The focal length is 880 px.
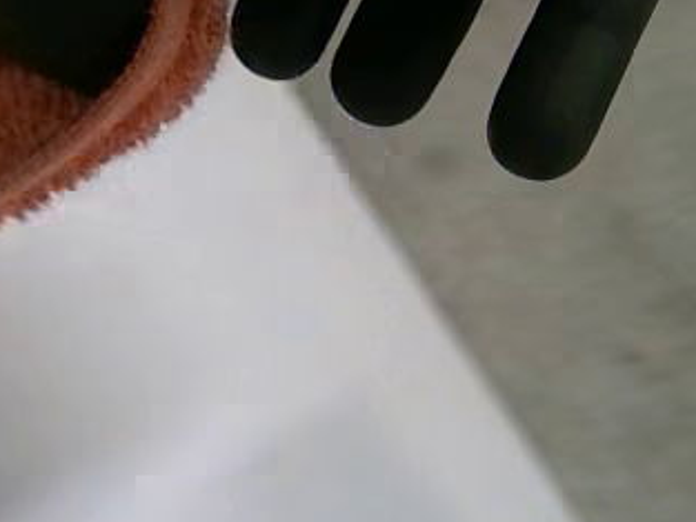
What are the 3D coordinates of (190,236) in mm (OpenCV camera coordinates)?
(-92, -15, 508)

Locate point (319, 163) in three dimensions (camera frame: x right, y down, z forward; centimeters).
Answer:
(-2.3, -7.9, 69.7)

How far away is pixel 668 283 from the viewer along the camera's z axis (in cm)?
66.5

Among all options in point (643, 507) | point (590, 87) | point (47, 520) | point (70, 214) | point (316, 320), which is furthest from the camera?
point (643, 507)

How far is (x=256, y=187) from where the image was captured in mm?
595

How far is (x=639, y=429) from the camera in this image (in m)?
0.694

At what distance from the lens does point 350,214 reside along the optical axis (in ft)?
2.269

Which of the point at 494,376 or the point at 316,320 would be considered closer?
the point at 316,320

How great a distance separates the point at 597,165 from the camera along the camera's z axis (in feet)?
2.181

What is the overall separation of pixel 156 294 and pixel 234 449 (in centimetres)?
8.8

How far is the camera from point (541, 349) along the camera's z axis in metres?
0.711

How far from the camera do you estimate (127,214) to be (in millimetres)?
472

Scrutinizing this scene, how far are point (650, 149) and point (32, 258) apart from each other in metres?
0.449

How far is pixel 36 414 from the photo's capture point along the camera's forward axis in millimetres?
351

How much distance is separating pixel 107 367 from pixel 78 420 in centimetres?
3.6

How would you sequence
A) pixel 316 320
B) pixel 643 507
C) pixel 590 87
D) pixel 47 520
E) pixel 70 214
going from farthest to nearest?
pixel 643 507, pixel 316 320, pixel 70 214, pixel 47 520, pixel 590 87

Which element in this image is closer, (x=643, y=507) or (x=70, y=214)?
(x=70, y=214)

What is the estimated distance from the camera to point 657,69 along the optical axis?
634 mm

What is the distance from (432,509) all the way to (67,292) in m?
0.264

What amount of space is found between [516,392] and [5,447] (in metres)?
0.474

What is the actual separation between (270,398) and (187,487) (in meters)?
0.099

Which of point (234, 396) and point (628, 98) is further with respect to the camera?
point (628, 98)

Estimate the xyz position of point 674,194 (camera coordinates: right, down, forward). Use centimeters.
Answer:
(23.4, -5.0, 65.0)
